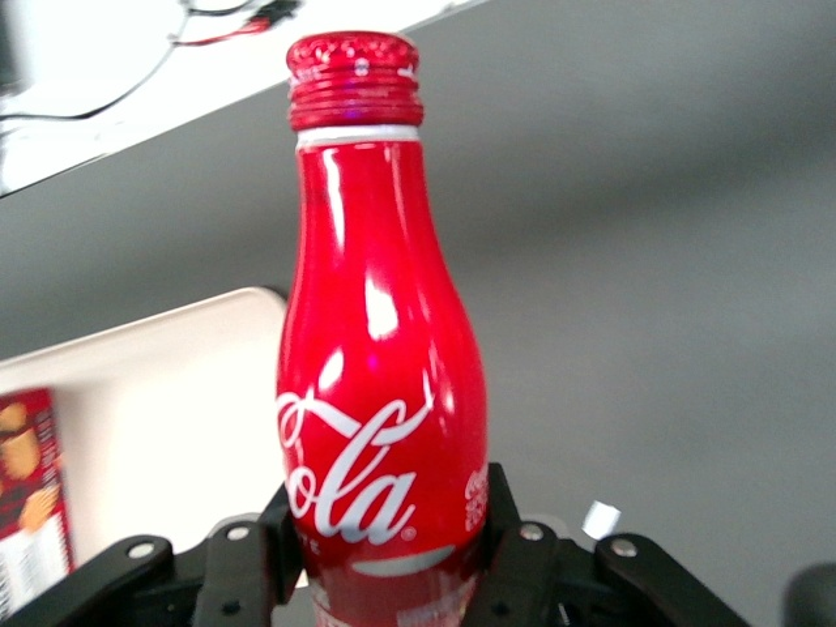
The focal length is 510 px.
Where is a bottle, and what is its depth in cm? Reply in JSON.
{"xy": [382, 401], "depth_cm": 10.1}
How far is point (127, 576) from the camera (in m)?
0.093
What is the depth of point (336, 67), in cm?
9.5
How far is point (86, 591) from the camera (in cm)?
8.9
